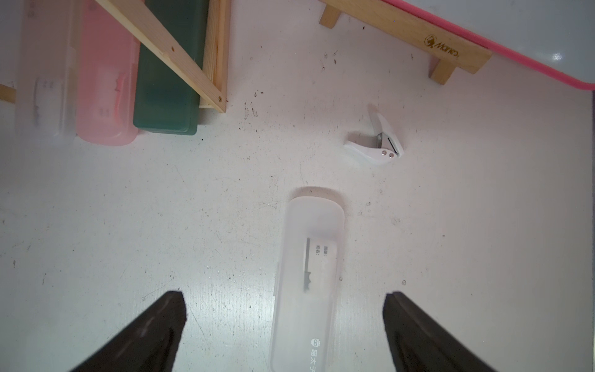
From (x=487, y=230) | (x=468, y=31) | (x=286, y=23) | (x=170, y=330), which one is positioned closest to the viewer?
(x=170, y=330)

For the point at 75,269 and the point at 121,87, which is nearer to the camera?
the point at 121,87

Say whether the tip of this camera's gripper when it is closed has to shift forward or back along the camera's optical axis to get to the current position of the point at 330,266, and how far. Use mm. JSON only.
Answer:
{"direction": "forward", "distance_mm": 160}

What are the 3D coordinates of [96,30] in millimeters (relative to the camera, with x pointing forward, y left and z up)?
(269, 247, 188)

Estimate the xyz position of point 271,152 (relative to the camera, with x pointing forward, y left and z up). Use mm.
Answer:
(285, 22, 42)

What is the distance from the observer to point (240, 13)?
29.6 cm

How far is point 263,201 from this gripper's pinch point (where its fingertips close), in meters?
0.193

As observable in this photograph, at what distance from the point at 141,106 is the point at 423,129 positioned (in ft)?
1.156

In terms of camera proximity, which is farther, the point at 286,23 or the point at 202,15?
the point at 286,23

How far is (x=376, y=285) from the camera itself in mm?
265

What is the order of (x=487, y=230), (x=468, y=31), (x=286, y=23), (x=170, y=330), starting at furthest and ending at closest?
(x=286, y=23) → (x=487, y=230) → (x=468, y=31) → (x=170, y=330)

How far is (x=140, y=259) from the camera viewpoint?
29.7cm

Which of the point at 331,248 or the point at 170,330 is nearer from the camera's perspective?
the point at 170,330

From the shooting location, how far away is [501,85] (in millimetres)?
258

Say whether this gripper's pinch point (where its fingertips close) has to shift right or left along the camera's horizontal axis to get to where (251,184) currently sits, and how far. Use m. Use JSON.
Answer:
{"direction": "left", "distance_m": 0.050}

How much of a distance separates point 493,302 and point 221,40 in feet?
1.514

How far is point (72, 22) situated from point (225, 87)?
0.715ft

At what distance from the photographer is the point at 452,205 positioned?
0.850 feet

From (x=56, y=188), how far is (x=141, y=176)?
14.0 cm

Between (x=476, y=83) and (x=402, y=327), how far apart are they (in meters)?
0.313

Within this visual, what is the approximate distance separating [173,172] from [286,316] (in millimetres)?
239

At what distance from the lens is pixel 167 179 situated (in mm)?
298

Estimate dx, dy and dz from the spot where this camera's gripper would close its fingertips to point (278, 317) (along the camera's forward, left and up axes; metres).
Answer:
(0.169, 0.013, -0.105)

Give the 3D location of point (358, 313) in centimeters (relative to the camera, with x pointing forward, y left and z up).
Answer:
(26.6, -9.1, -15.2)

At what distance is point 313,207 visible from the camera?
0.267 metres

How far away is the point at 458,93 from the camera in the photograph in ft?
0.863

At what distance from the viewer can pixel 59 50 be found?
0.276m
